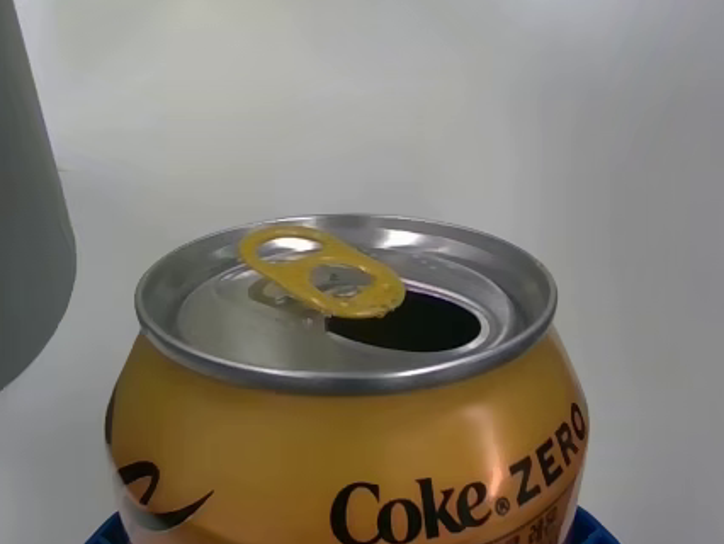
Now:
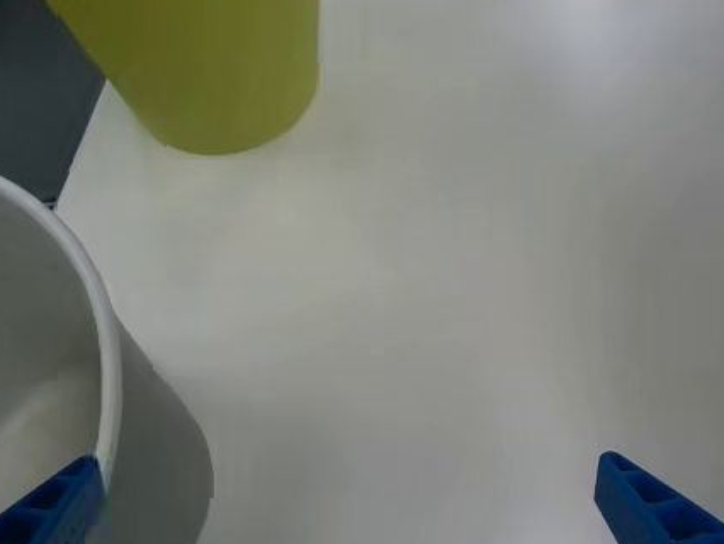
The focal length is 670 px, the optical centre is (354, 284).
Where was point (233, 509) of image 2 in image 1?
[95, 318]
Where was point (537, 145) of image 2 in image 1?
[495, 5]
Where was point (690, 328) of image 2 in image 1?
[641, 199]
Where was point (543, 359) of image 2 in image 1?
[485, 206]
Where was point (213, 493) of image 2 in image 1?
[70, 298]
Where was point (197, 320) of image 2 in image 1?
[82, 108]
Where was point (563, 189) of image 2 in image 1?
[518, 49]
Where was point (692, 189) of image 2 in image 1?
[648, 73]
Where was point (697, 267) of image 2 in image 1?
[650, 144]
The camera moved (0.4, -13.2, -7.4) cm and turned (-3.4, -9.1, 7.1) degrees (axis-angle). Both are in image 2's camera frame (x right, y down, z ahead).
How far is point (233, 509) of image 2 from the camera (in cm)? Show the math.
Match in image 1: (95, 318)
Lens distortion: small
With the camera's turn undone = (95, 318) rotated by (3.4, 9.1, -7.1) degrees = (215, 301)
Shift in y = 301 - 509 = -208 px
Pixels from centre = 301 - 284 = 17 px
Depth = (focal length × move down - pixels from centre × move ahead) / shift = (670 × (-13.2) - 17 × (-7.4)) / (-208) = (-8844 - (-125.8)) / (-208) = -8718.2 / (-208) = 41.9 cm
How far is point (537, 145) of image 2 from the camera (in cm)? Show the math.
Match in image 1: (495, 5)
Lens distortion: small
With the camera's turn undone = (495, 5) rotated by (3.4, 9.1, -7.1) degrees = (575, -80)
Shift in y = -80 - 145 = -225 px
Pixels from centre = -80 - 284 = -364 px
Depth = (focal length × move down - pixels from centre × move ahead) / shift = (670 × (-13.2) - (-364) × (-7.4)) / (-225) = (-8844 - 2693.6) / (-225) = -11537.6 / (-225) = 51.3 cm
